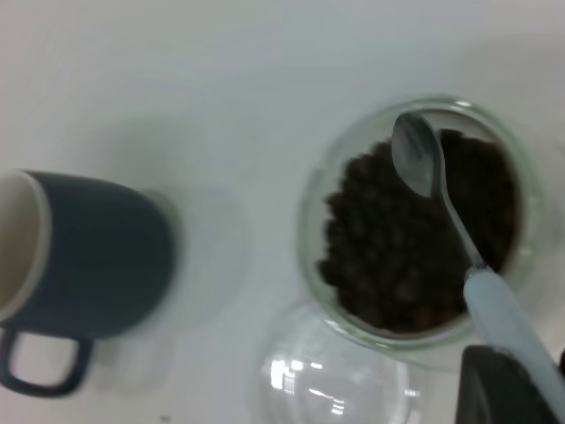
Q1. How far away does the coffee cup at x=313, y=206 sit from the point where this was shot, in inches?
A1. 9.6 in

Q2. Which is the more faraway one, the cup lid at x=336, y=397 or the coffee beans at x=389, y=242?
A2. The cup lid

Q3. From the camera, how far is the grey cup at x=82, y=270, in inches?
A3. 12.8 in

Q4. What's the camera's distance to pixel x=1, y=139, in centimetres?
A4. 51.5 cm

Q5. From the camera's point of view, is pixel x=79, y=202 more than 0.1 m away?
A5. Yes

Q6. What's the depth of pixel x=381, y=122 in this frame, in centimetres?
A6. 23.9 cm

